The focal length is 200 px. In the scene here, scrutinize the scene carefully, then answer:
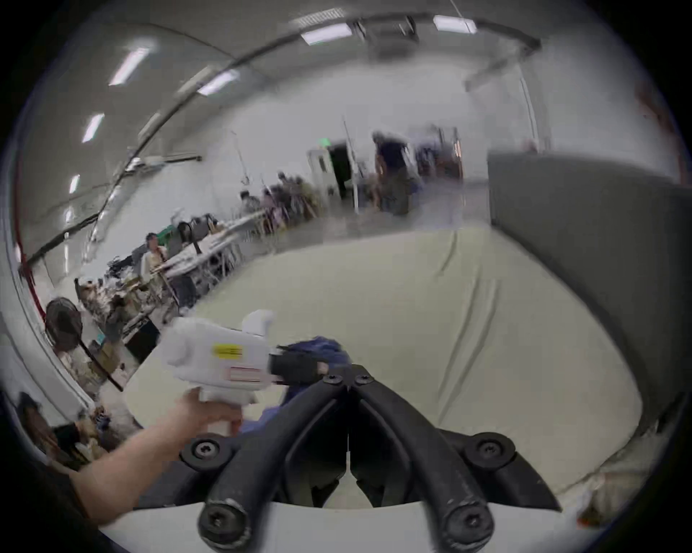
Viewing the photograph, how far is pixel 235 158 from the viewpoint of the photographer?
6.499m

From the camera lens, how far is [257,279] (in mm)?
1219

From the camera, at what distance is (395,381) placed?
447mm

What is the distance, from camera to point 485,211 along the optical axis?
3135 mm

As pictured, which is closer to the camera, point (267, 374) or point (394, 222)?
point (267, 374)

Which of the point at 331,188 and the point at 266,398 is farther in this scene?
the point at 331,188

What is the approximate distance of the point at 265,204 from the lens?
15.501 feet

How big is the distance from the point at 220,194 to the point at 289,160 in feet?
11.699

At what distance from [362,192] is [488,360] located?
4417mm

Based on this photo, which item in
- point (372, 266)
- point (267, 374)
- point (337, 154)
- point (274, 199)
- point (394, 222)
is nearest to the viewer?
point (267, 374)

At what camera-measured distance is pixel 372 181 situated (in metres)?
4.028

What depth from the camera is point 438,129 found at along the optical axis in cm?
513.2

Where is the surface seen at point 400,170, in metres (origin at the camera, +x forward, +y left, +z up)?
(3.679, -1.093, 2.149)

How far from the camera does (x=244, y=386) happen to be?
0.180 m

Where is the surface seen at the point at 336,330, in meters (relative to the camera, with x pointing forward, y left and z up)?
(0.664, 0.032, -0.177)

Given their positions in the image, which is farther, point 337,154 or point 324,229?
point 337,154

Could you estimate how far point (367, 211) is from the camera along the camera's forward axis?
4.488 m

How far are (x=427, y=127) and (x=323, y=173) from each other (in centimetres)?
391.8

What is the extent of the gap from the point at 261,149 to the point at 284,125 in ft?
4.091

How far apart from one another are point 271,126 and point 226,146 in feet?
7.207

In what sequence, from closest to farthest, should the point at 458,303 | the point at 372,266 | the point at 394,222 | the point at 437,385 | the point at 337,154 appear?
the point at 437,385 < the point at 458,303 < the point at 372,266 < the point at 394,222 < the point at 337,154

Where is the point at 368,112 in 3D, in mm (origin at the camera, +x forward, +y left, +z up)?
(5247, -725, 5364)

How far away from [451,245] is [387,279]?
0.454 meters
